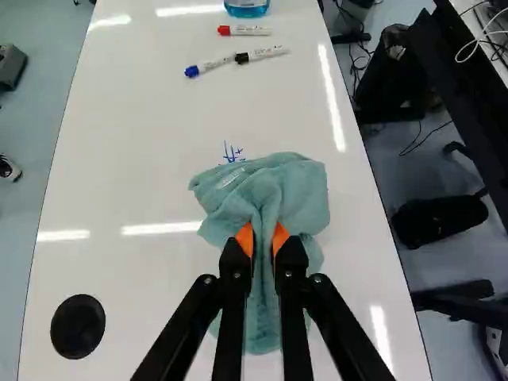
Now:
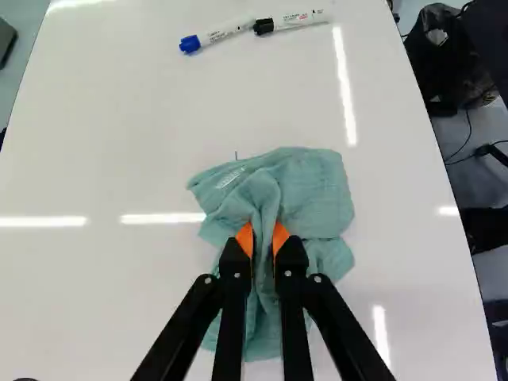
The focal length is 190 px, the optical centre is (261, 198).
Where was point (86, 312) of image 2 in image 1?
[126, 246]
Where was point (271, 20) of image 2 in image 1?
[246, 53]
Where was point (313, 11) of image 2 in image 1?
[275, 46]
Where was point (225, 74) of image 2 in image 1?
[216, 91]
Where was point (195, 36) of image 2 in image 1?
[196, 66]
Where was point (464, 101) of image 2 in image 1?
[431, 106]
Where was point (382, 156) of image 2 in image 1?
[322, 140]
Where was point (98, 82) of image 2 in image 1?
[127, 99]
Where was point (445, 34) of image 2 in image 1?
[404, 49]
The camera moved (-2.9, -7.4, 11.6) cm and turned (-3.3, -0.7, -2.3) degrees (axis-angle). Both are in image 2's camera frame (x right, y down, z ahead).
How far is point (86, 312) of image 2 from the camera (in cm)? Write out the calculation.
Match in image 1: (126, 246)
Lens distortion: small
With the camera's turn undone = (126, 246) rotated by (3.3, 0.7, 2.3) degrees = (129, 229)
Shift in y = 229 - 312 = -83 px
Pixels from centre = 229 - 198 = 31 px
Depth = (focal length · move down - pixels from centre · move ahead) / shift = (190 · (-7.4) - 31 · 11.6) / (-83) = (-1406 - 359.6) / (-83) = -1765.6 / (-83) = 21.3 cm
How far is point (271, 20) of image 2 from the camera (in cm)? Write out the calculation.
Match in image 1: (246, 53)
Lens distortion: small
With the camera's turn undone = (246, 53) rotated by (3.3, 0.7, 2.3) degrees = (254, 35)
Shift in x = 254 - 271 = -17 px
Pixels from centre = 254 - 261 = -7 px
Depth = (focal length · move right - pixels from centre · move ahead) / shift = (190 · (-2.9) - (-7) · 11.6) / (-17) = (-551 - (-81.2)) / (-17) = -469.8 / (-17) = 27.6 cm
